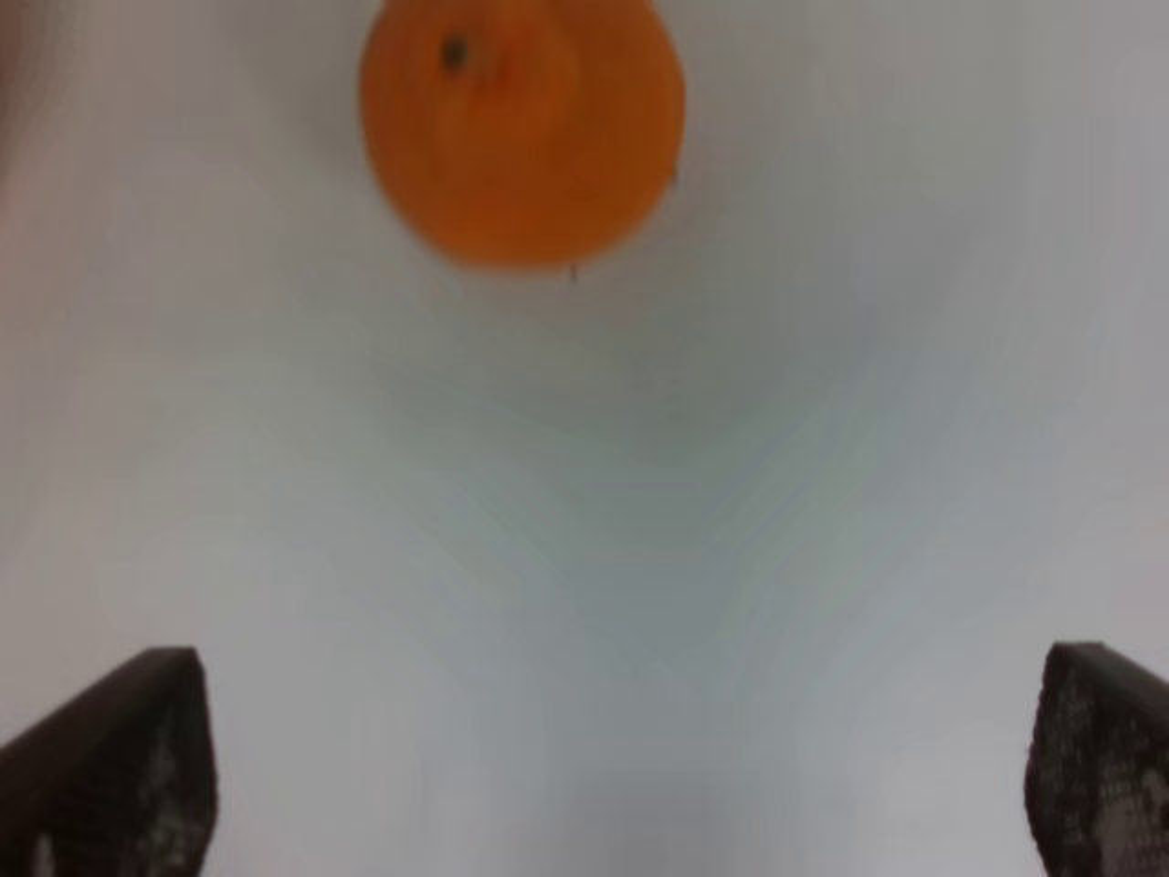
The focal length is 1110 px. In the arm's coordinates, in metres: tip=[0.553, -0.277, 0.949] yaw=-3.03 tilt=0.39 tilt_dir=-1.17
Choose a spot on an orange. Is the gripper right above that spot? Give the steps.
Orange: at (521, 128)
Where the gripper would land: (655, 527)
Error right in the picture ≈ -0.031 m
Error up in the picture ≈ 0.099 m
Picture right, in the arm's axes = (cos(yaw), sin(yaw)) = (cos(-3.03), sin(-3.03)) = (-0.994, -0.111)
Picture up, in the arm's axes = (-sin(yaw), cos(yaw)) = (0.111, -0.994)
Move = error right × picture right + error up × picture up = -0.031 × (-0.994, -0.111) + 0.099 × (0.111, -0.994) = (0.042, -0.095) m
Goal = tip + move = (0.553, -0.277) + (0.042, -0.095) = (0.595, -0.372) m
Length of the move = √(0.042² + (-0.095)²) = 0.104 m
Lined up (within 0.02 m)? 0.104 ≥ 0.02, so no
